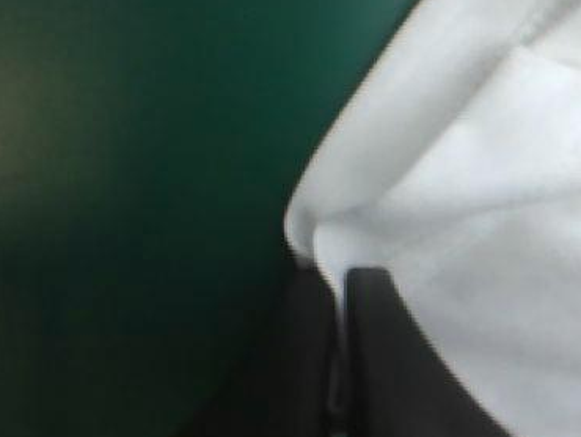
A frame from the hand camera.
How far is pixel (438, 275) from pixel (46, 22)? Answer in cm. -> ~7.1 cm
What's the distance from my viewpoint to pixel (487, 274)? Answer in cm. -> Maybe 12.1 cm.
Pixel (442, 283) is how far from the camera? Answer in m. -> Its depth is about 0.123 m.
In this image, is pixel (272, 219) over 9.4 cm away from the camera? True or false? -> true
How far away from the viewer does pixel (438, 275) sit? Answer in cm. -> It's roughly 12.3 cm from the lens.
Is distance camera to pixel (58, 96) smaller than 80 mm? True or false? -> false
